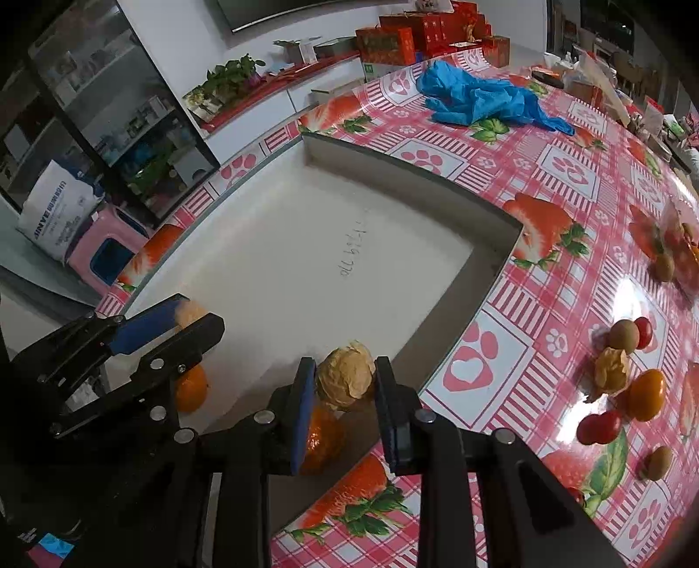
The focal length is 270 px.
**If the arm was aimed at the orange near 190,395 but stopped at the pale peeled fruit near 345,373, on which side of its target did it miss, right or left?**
right

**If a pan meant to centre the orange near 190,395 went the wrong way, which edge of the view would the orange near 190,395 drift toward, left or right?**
left

